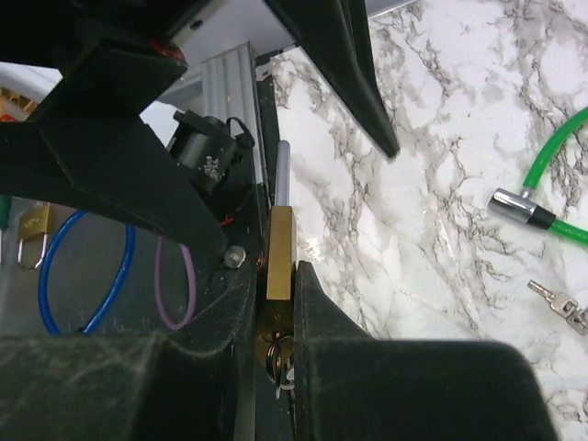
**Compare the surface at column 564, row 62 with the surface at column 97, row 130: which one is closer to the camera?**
Pretty sure it's the surface at column 97, row 130.

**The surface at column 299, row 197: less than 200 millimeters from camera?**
no

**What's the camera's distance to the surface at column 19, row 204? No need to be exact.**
661 millimeters from the camera.

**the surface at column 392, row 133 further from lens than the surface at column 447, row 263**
no

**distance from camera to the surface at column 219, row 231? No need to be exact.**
Somewhere near 176 millimeters.

